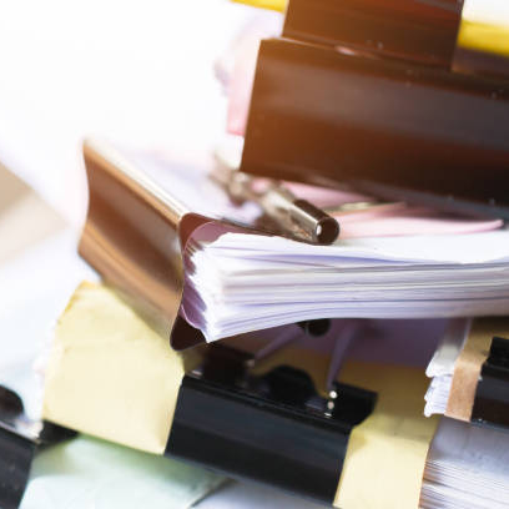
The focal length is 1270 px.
**Next: overall length of the black binder clip at x=265, y=423. Answer in a sentence.**
I'd put the black binder clip at x=265, y=423 at 0.05 m.

**What's the camera's distance to the black binder clip at x=265, y=423? Tell me briefly.**
Estimated at 0.33 m.

